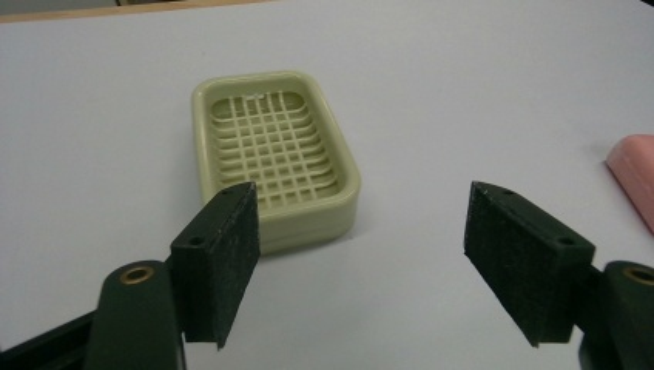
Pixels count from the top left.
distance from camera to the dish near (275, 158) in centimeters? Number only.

20.6

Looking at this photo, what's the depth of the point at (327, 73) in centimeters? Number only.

29.6

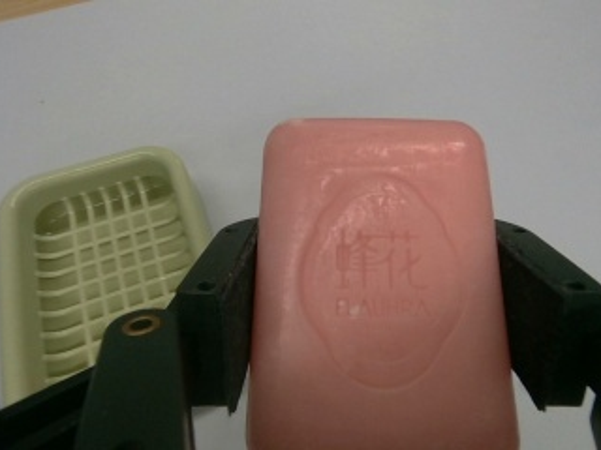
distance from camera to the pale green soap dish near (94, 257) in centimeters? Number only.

19.6

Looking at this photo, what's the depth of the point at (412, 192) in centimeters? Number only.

8.2

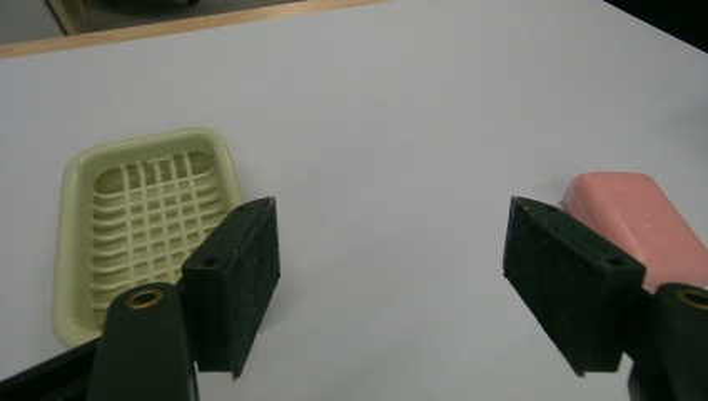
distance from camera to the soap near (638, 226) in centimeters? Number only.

20.6

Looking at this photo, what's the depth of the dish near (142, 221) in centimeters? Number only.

19.7

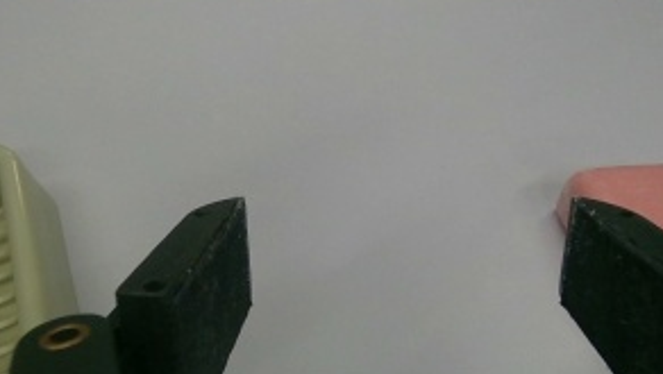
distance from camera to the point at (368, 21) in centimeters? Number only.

31.3

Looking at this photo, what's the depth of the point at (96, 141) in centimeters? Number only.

24.2

